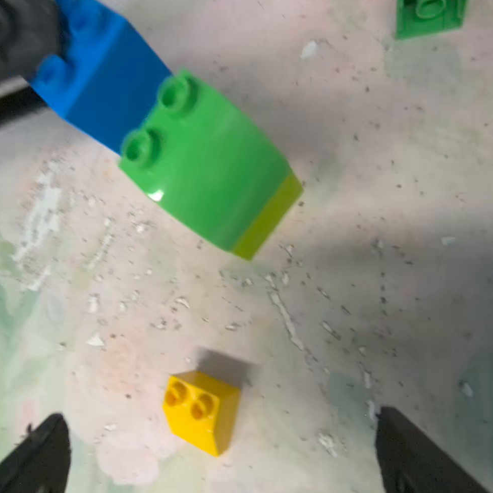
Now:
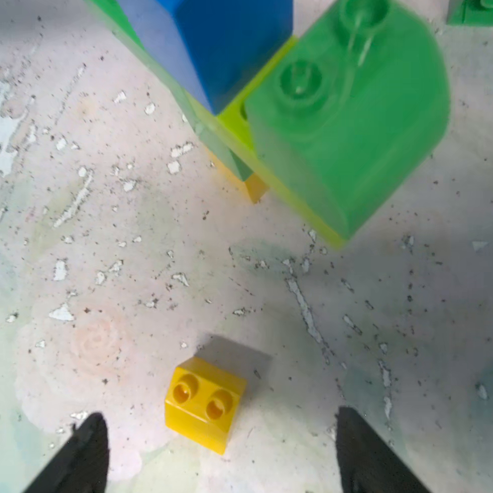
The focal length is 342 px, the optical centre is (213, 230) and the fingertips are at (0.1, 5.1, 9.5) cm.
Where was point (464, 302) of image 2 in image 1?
[439, 298]
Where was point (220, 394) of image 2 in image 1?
[203, 398]
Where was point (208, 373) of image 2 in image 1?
[200, 382]
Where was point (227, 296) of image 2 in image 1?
[220, 314]
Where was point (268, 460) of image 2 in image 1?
[264, 466]
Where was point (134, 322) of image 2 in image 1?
[148, 343]
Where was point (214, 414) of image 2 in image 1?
[197, 415]
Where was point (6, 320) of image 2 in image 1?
[57, 349]
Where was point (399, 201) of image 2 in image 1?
[366, 208]
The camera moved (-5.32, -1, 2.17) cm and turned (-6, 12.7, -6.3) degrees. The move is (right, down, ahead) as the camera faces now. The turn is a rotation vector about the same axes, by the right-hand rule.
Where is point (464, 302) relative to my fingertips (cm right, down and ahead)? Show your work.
Same point in image 1: (439, 298)
Lens distortion: small
With the camera's turn undone = (439, 298) rotated by (6, -12.7, 6.3) degrees = (334, 274)
Disparity in x = 334 − 464 = -130 px
Pixels from centre = 334 − 213 = 121 px
Depth = (focal length × move right − pixels from centre × move ahead) / disparity = (342 × (-5.32) − 121 × 2.17) / (-130) = (-1819.44 − 262.57) / (-130) = -2082.01 / (-130) = 16.0 cm
Right of the camera ≈ 11.8 cm
Down from the camera ≈ 3.1 cm
Offset = (right, down, depth) − fingertips = (11.8, 3.1, 16.0) − (0.1, 5.1, 9.5) = (11.7, -2.0, 6.5) cm
Is that point where the fingertips would close? no
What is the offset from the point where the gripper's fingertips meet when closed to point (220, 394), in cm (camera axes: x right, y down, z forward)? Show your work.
Same point in image 1: (203, 398)
Lens distortion: small
With the camera's turn undone = (203, 398) rotated by (6, -12.7, 6.3) degrees = (111, 355)
Disparity in x = 111 − 220 = -109 px
Pixels from centre = 111 − 213 = -102 px
Depth = (focal length × move right − pixels from centre × move ahead) / disparity = (342 × (-5.32) − (-102) × 2.17) / (-109) = (-1819.44 − (-221.34)) / (-109) = -1598.1 / (-109) = 14.7 cm
Right of the camera ≈ 0.3 cm
Down from the camera ≈ 6.6 cm
Offset = (right, down, depth) − fingertips = (0.3, 6.6, 14.7) − (0.1, 5.1, 9.5) = (0.2, 1.5, 5.2) cm
Is that point where the fingertips would close? no
